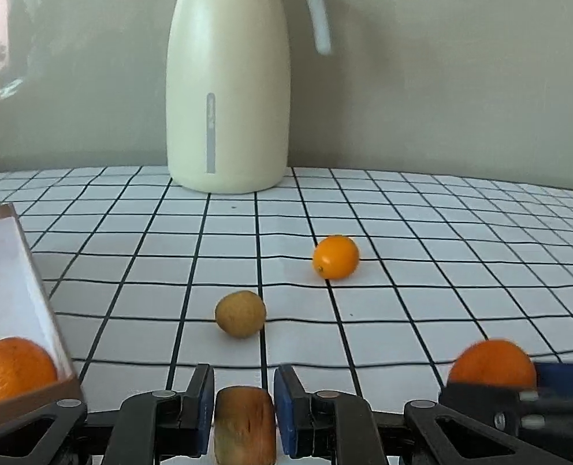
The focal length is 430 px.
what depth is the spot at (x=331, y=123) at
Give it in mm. 557
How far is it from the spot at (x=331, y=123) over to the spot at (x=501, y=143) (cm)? 26.4
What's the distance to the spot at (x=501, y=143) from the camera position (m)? 0.584
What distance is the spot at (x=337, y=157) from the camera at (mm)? 576
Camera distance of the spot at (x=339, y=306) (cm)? 27.2
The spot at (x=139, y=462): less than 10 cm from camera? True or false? true
